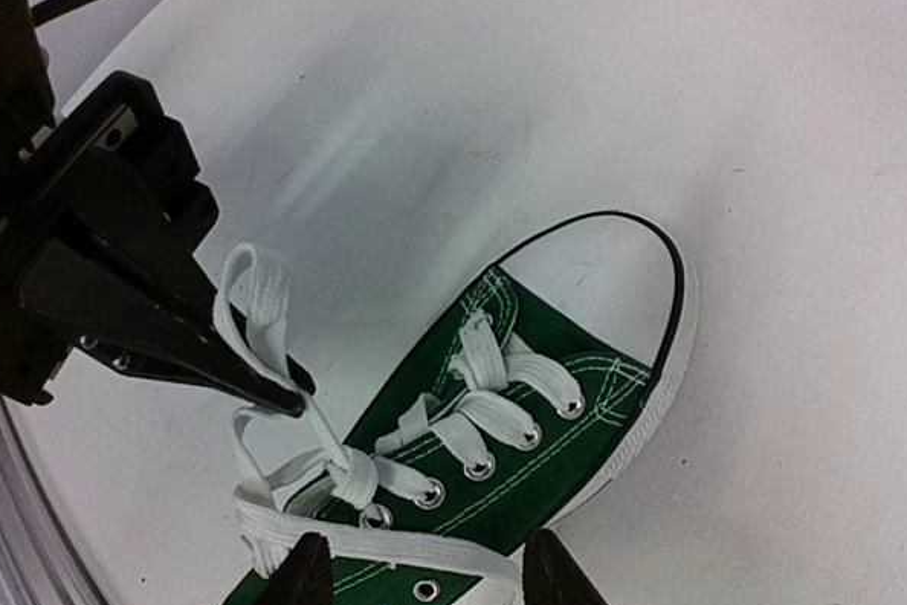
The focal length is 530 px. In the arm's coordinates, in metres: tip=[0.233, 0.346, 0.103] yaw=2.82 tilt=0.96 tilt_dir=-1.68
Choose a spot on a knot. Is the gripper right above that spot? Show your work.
Knot: pixel (356, 483)
Where the gripper would land: (495, 541)
Gap right in the image ≈ -0.033 m
Gap up in the image ≈ 0.017 m
Image right, in the arm's axes = (cos(yaw), sin(yaw)) = (cos(2.82), sin(2.82)) = (-0.949, 0.316)
Image up, in the arm's axes = (-sin(yaw), cos(yaw)) = (-0.316, -0.949)
Move = gap right × image right + gap up × image up = -0.033 × (-0.949, 0.316) + 0.017 × (-0.316, -0.949) = (0.026, -0.027) m
Goal = tip + move = (0.233, 0.346) + (0.026, -0.027) = (0.259, 0.319) m
Length of the move = √(0.026² + (-0.027)²) = 0.037 m
Lined up (within 0.02 m)? 0.037 ≥ 0.02, so no
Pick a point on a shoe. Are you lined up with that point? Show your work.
Shoe: pixel (542, 381)
Where the gripper would land: (495, 541)
Gap right in the image ≈ 0.019 m
Gap up in the image ≈ 0.048 m
Image right, in the arm's axes = (cos(yaw), sin(yaw)) = (cos(2.82), sin(2.82)) = (-0.949, 0.316)
Image up, in the arm's axes = (-sin(yaw), cos(yaw)) = (-0.316, -0.949)
Move = gap right × image right + gap up × image up = 0.019 × (-0.949, 0.316) + 0.048 × (-0.316, -0.949) = (-0.033, -0.040) m
Goal = tip + move = (0.233, 0.346) + (-0.033, -0.040) = (0.200, 0.306) m
Length of the move = √((-0.033)² + (-0.040)²) = 0.052 m
Lined up (within 0.02 m)? 0.052 ≥ 0.02, so no
